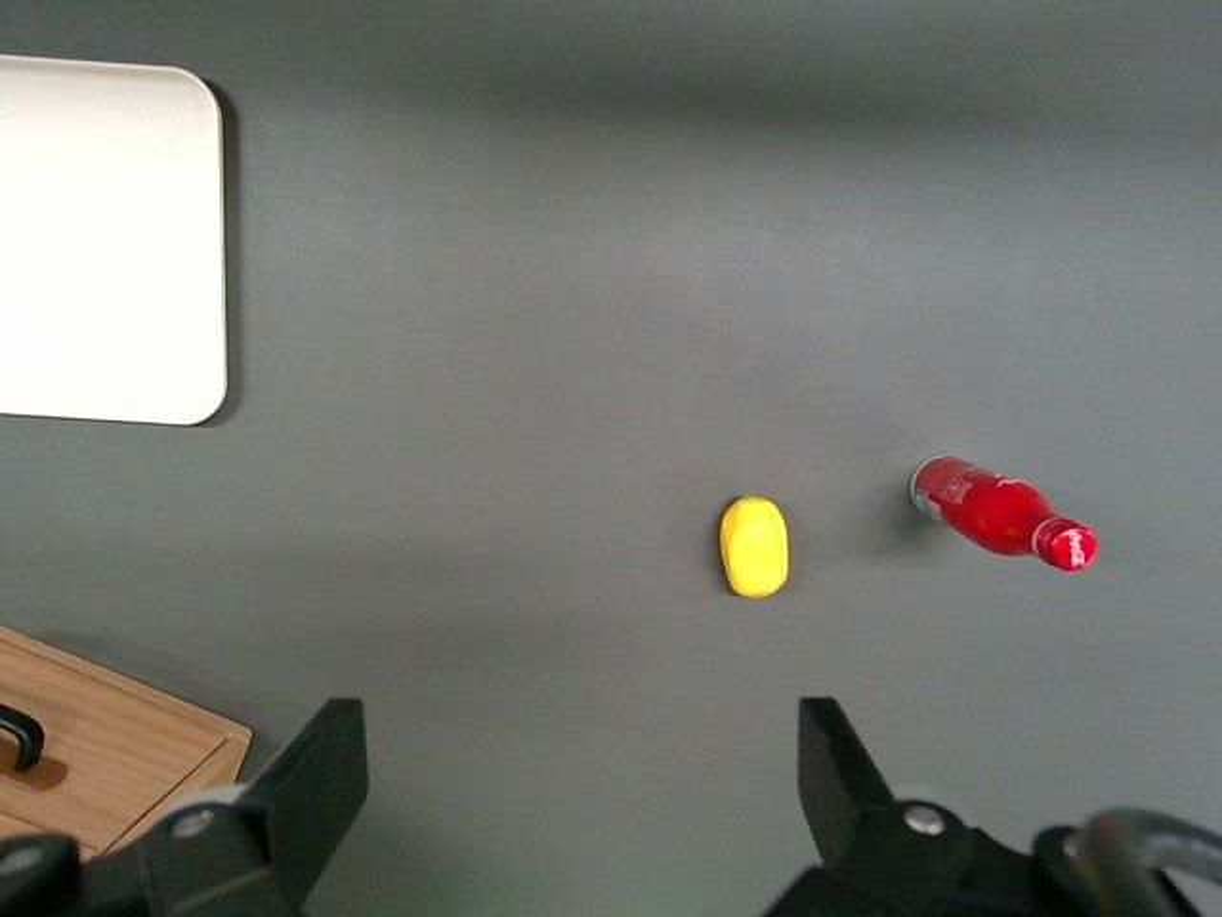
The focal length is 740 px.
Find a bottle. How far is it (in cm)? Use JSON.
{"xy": [995, 511], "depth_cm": 47.0}
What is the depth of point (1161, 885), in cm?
8.4
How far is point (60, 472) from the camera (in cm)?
59.0
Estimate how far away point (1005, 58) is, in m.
0.541
